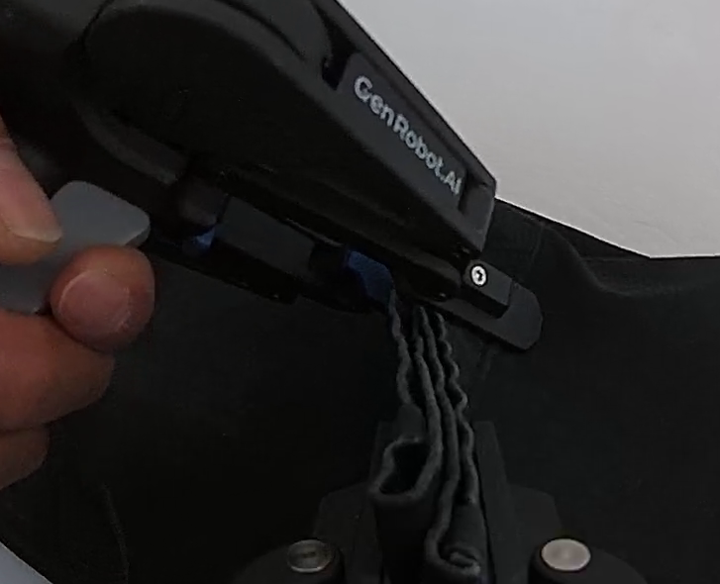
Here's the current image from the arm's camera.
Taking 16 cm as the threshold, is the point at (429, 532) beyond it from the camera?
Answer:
No
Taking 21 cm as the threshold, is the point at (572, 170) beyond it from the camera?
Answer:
Yes
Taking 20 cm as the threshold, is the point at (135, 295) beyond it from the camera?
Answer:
No
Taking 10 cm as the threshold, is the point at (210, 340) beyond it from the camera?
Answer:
Yes
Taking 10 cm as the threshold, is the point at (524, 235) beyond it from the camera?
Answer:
Yes
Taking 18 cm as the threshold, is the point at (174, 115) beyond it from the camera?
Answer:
No
